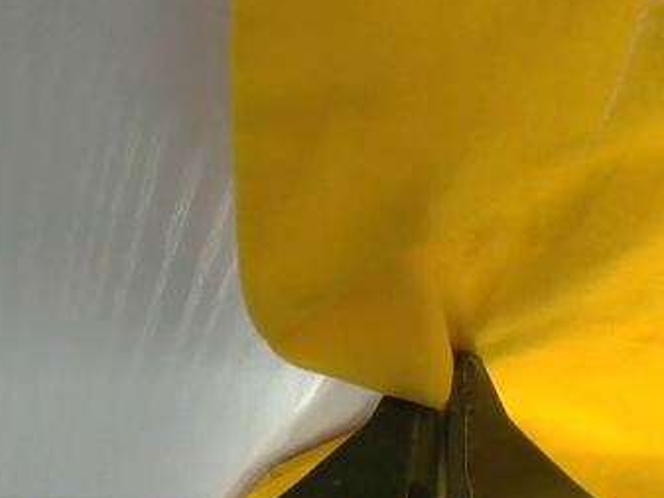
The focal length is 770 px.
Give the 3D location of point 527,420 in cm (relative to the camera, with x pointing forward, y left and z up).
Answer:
(15.4, -4.0, -3.5)

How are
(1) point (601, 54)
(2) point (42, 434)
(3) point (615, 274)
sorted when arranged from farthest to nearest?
(2) point (42, 434), (3) point (615, 274), (1) point (601, 54)

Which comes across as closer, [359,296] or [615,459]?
[359,296]

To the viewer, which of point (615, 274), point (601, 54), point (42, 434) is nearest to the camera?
point (601, 54)

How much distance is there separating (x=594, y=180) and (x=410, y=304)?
0.036 meters

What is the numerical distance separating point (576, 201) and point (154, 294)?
6.8cm

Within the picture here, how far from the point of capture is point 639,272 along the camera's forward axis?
127mm

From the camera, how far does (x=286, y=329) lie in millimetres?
132

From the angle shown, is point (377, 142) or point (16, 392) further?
point (16, 392)

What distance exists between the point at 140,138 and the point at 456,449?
56 millimetres

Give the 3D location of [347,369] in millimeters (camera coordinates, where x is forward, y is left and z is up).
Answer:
(132, -3, -20)

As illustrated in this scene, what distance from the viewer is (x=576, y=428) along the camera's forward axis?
0.515 ft

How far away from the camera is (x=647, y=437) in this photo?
16.0 centimetres

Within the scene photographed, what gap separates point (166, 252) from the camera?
118 millimetres

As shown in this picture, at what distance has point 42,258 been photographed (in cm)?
11.7

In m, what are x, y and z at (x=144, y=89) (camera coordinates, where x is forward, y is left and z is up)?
(0.097, 0.022, 0.019)

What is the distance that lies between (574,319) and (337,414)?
0.050m

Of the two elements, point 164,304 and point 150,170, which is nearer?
point 150,170

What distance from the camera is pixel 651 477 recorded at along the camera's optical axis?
16.9 cm

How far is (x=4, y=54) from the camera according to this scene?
0.093 m

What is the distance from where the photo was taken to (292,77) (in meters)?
0.102

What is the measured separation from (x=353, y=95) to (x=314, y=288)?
0.113 feet
